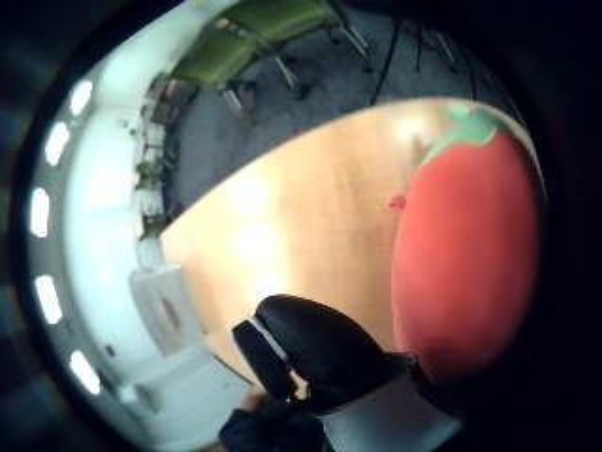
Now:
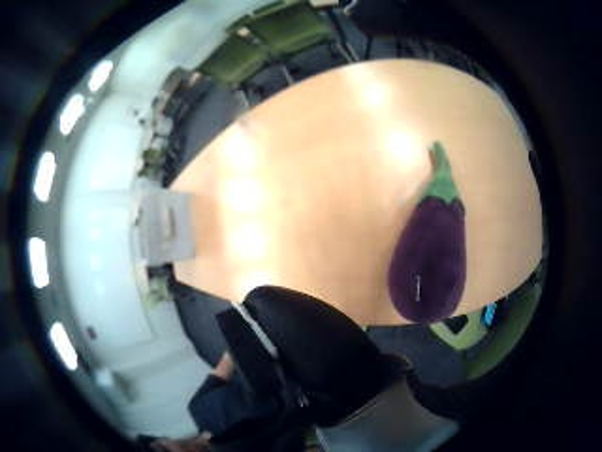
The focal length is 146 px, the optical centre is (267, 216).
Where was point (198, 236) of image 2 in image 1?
[203, 322]
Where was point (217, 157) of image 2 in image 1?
[201, 244]
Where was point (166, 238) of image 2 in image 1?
[170, 328]
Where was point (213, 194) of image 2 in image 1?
[208, 293]
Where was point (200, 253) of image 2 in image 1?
[209, 336]
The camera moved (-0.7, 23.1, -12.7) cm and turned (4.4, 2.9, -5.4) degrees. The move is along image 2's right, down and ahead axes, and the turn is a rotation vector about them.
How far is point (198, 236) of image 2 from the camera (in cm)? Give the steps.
Match in image 1: (203, 322)
Lens distortion: too large to triangulate
Estimated depth ≈ 41.4 cm
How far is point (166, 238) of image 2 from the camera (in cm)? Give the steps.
Match in image 1: (170, 328)
Lens distortion: too large to triangulate
Estimated depth ≈ 36.9 cm
